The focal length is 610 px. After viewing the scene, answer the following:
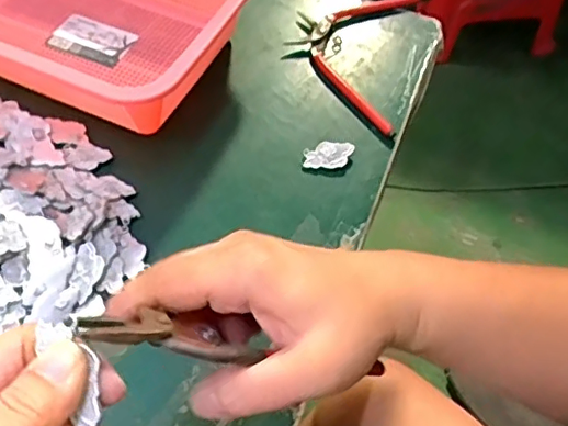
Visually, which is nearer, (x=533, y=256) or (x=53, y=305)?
(x=53, y=305)

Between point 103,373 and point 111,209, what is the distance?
0.23 m

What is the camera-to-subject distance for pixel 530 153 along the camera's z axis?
1.31m

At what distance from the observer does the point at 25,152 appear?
442 mm

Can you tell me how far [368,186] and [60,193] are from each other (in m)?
0.22

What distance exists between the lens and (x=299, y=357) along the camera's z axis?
238mm

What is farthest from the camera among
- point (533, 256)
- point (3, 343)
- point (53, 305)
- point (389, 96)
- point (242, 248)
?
point (533, 256)

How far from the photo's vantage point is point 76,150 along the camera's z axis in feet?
1.49

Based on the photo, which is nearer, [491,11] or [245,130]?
[245,130]

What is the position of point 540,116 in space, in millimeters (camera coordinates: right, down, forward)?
(600, -225, 1434)

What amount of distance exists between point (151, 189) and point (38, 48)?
173mm

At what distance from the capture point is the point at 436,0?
4.641 feet

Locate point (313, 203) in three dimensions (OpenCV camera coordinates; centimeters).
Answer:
(2.1, -0.7, 44.0)

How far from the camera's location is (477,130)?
1386 millimetres

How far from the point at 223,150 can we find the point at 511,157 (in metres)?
1.03

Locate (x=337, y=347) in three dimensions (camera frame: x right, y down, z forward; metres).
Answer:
(0.021, 0.052, 0.240)

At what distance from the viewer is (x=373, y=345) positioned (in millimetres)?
251

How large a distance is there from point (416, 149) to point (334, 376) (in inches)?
49.69

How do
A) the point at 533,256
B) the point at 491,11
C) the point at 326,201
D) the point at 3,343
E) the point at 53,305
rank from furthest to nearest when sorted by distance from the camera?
the point at 491,11 > the point at 533,256 > the point at 326,201 > the point at 53,305 > the point at 3,343

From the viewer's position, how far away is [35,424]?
7.33 inches

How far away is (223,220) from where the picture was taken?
43.4 centimetres

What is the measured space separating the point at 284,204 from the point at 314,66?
0.14m
